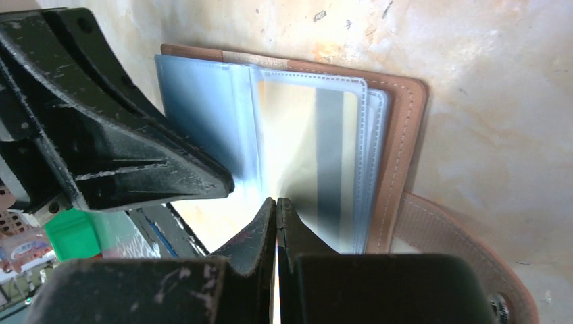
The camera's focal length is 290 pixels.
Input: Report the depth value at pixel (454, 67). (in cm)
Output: That's 8.6 cm.
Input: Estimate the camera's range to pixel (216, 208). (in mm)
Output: It's roughly 224 mm from the lens.
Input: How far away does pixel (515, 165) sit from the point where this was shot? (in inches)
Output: Close to 3.3 in.
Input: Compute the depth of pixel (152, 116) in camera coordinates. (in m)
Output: Around 0.157 m.
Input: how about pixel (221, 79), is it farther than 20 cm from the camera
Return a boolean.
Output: false
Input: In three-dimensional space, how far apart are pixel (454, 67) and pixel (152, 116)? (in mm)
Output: Around 142 mm.
